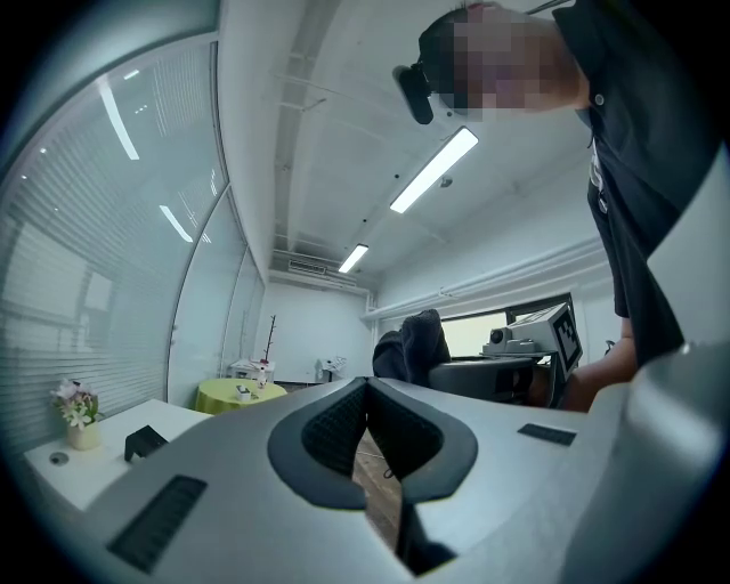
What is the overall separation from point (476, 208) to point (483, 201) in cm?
15.4

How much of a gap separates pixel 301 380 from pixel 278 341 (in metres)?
1.01

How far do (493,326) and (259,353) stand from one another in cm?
437.6

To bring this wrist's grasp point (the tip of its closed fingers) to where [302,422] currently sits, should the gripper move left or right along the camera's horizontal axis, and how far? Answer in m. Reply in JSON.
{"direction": "left", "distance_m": 0.032}

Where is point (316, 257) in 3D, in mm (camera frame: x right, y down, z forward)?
(-1152, -890, 4000)

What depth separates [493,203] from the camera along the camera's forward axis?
2047 millimetres

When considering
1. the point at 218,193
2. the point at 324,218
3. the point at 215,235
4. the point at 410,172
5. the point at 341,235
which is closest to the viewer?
the point at 218,193

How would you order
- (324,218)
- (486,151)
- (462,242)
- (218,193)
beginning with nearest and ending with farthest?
(218,193)
(486,151)
(462,242)
(324,218)

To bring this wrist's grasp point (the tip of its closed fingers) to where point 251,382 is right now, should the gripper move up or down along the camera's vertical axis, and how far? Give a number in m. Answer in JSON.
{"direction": "down", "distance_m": 0.827}

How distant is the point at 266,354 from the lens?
3.26m

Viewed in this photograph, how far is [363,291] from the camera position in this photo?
4571 millimetres

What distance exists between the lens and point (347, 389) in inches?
3.42

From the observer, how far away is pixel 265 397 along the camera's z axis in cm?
114.2

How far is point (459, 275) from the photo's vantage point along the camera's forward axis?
251.1 centimetres

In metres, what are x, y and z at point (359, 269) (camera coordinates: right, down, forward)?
(-0.122, -0.628, 4.371)

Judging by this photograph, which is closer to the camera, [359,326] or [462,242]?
[462,242]

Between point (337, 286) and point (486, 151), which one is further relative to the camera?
point (337, 286)

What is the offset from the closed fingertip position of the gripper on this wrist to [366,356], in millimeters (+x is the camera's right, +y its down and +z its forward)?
(47, 1573, 4240)

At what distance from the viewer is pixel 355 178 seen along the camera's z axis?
2.17m

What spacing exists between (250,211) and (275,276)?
231.3 centimetres

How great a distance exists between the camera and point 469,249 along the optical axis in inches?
94.11

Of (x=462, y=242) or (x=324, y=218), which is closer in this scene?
(x=462, y=242)

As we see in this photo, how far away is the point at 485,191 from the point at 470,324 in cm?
205.9

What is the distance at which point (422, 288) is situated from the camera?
318.1cm

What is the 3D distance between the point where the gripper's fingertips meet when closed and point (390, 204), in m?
2.16

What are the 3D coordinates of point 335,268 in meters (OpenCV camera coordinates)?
(-0.723, -0.648, 4.280)

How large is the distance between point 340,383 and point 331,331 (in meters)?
4.23
